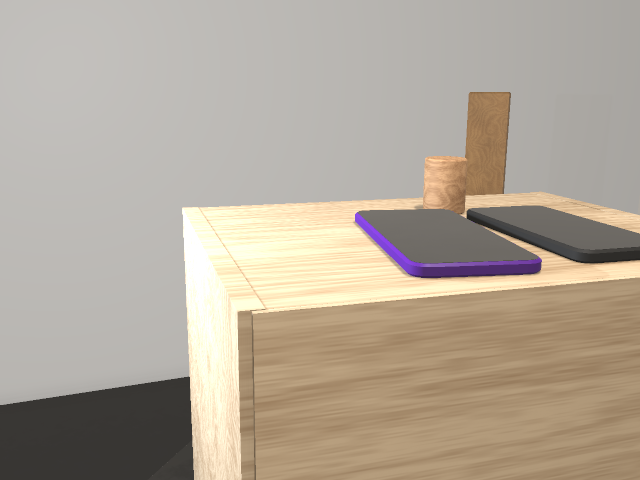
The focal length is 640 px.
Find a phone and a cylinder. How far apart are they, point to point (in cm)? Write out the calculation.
Phone: pixel (444, 244), depth ≈ 38.4 cm
Cylinder: pixel (445, 183), depth ≈ 51.2 cm
Gap across the image ≈ 5.4 cm
Depth gap = 51.2 - 38.4 = 12.8 cm
Distance = √(gap across the image² + depth gap²) = √(5.4² + 12.8²) = 13.9 cm
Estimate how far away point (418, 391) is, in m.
0.32
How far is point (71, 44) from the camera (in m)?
2.61
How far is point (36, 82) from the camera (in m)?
2.59
